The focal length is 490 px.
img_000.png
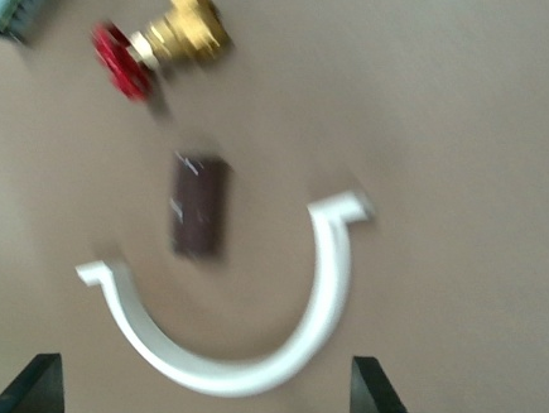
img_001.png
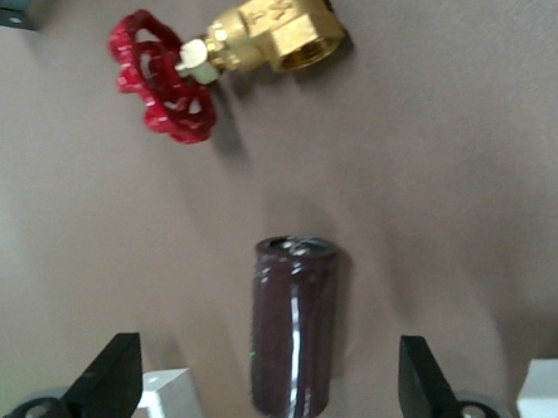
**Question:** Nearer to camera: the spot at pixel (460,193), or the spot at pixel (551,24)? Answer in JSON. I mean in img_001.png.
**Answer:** {"value": "spot at pixel (551,24)"}

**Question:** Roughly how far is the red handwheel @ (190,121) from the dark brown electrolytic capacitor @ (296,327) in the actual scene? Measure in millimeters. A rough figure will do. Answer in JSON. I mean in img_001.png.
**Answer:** {"value_mm": 82}

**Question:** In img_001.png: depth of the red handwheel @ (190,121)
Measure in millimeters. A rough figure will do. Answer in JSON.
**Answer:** {"value_mm": 176}

